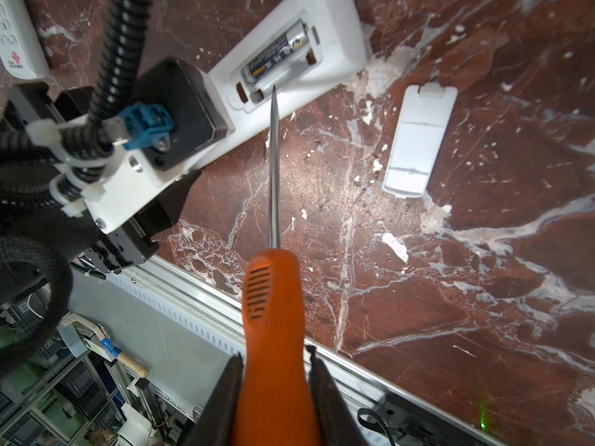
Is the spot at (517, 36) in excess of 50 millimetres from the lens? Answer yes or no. yes
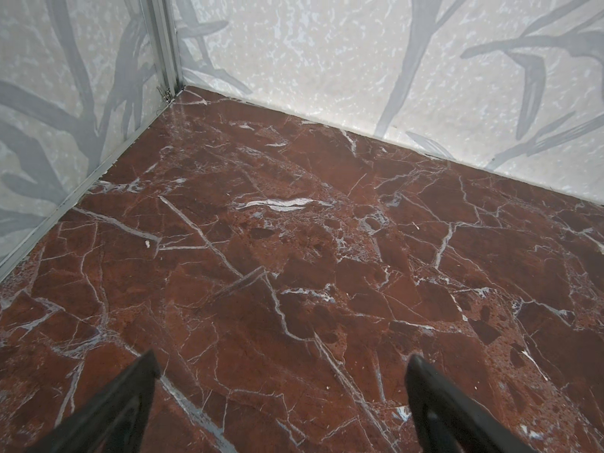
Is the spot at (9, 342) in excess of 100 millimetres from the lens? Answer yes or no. yes
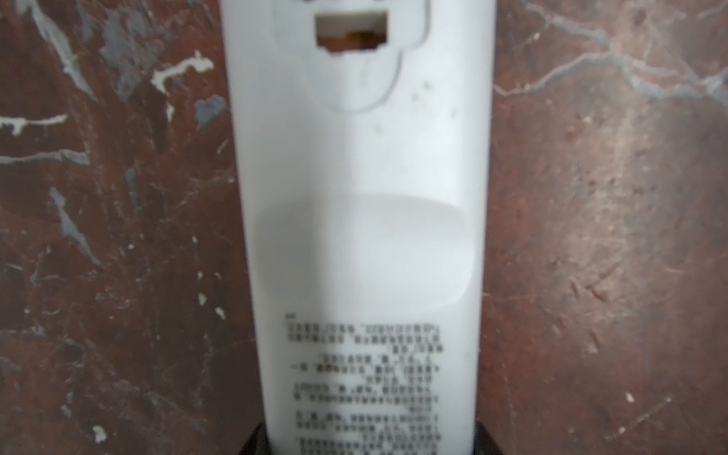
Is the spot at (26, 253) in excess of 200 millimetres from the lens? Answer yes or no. no
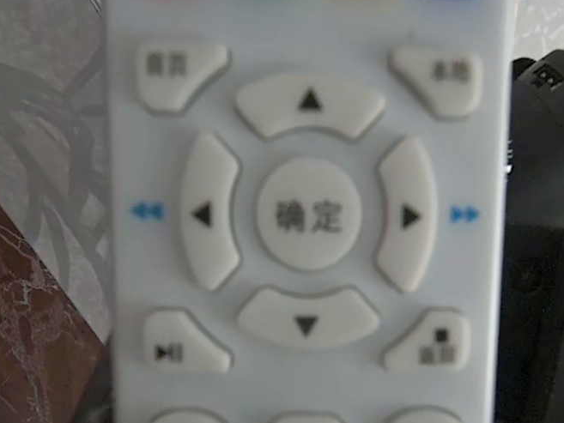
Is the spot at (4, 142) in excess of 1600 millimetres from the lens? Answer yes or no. no
